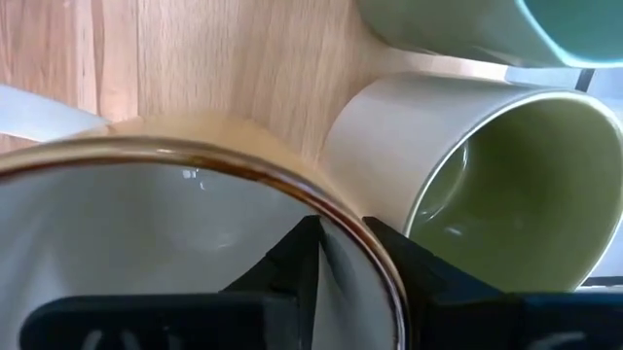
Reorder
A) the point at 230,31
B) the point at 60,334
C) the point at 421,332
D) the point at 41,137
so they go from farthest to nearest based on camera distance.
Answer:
the point at 41,137, the point at 230,31, the point at 421,332, the point at 60,334

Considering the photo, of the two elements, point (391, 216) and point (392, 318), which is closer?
point (392, 318)

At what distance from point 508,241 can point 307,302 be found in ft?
0.40

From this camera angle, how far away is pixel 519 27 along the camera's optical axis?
0.07 m

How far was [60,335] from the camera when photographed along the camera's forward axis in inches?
1.41

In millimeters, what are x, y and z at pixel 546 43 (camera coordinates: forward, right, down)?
(74, 55, -32)

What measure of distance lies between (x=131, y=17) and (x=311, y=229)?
159 mm

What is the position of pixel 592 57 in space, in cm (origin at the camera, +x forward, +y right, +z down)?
(8.2, 7.2, -3.1)

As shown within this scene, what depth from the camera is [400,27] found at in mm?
131

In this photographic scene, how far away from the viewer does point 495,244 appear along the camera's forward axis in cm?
15.0

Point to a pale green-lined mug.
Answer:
[487, 185]

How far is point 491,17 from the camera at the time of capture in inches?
3.12

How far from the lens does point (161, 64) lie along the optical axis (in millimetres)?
140

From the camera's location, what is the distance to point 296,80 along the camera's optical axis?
0.16 meters

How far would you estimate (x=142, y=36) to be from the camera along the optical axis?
135 mm

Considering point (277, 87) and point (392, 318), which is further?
point (277, 87)

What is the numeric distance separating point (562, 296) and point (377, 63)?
0.15 meters

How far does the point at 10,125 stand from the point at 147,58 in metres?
0.10
